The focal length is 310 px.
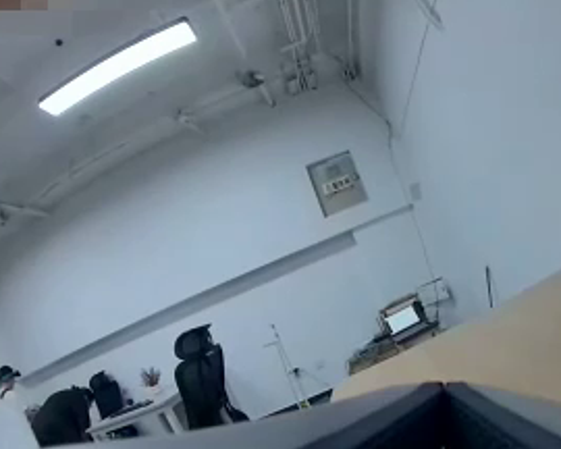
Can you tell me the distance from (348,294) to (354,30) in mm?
2453

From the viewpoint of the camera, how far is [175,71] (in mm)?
2954

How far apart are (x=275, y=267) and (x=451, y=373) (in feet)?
8.804

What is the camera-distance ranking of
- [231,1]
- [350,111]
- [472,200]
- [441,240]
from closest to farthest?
[472,200] → [231,1] → [441,240] → [350,111]

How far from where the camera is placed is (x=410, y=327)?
2462 millimetres

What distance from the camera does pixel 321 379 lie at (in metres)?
3.043

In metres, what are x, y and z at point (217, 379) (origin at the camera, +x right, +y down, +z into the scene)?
(-0.433, 0.906, 1.930)

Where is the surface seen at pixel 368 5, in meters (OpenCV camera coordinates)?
(0.529, -1.735, 2.179)

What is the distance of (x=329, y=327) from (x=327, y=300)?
271 millimetres

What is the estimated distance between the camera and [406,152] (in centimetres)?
264.6

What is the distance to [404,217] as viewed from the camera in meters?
2.931

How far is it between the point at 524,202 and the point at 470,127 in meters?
0.504

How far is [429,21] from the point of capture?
1354 millimetres

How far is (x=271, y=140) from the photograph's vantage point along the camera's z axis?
3326mm

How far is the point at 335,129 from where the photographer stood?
10.409 feet

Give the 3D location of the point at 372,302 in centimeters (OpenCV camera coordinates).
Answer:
(85.8, 77.2, 296.9)

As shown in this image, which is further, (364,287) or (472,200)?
(364,287)

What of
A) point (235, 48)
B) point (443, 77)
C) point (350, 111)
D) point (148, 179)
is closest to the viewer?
point (443, 77)

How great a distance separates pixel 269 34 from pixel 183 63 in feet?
2.579

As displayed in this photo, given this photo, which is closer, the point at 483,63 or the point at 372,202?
the point at 483,63

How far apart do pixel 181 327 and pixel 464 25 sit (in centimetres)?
352.4

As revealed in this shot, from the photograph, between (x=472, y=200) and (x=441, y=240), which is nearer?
(x=472, y=200)

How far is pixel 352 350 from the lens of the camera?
2.985 metres
